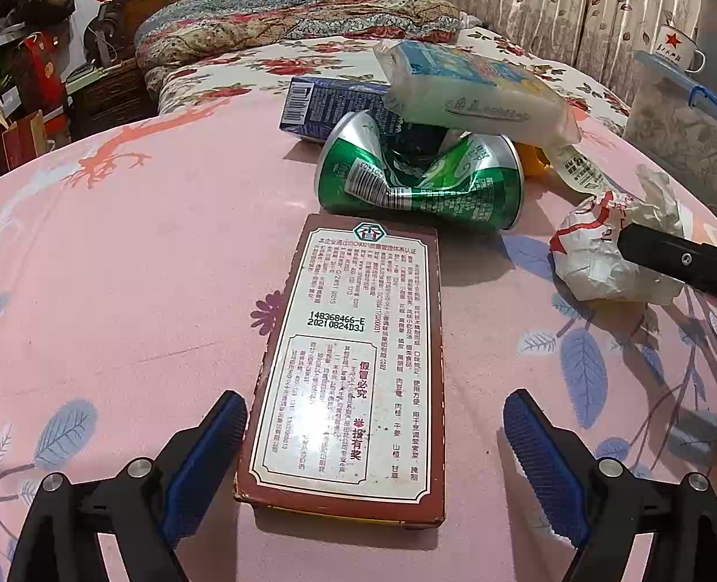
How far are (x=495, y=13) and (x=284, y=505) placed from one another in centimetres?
197.4

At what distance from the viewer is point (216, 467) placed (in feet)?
0.271

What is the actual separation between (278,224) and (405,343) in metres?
0.112

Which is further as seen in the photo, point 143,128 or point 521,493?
point 143,128

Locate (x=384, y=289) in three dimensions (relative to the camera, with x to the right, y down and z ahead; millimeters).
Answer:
(10, -1, 131)

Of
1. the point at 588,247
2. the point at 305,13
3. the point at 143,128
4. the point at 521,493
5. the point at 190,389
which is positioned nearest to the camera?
the point at 521,493

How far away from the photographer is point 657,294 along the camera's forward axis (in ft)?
0.454

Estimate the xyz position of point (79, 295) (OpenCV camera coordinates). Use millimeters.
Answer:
(-157, 0, 153)

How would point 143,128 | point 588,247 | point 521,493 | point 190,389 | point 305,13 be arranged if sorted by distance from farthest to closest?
1. point 305,13
2. point 143,128
3. point 588,247
4. point 190,389
5. point 521,493

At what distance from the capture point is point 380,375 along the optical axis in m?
0.109

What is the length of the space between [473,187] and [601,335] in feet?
0.342

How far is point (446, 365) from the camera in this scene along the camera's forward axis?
140 millimetres

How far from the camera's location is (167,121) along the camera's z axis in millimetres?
339

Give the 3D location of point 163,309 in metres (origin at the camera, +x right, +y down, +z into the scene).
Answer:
(-0.093, 0.008, 0.150)

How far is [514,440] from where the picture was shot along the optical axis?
3.90 inches

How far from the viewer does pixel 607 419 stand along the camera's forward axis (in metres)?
0.122

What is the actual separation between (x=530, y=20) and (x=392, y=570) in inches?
73.32

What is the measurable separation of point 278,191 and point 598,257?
0.191 m

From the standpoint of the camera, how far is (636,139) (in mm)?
535

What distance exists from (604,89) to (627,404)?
55.64 inches

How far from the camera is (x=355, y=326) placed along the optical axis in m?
0.120

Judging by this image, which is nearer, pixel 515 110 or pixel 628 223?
pixel 628 223

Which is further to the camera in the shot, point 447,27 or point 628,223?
point 447,27
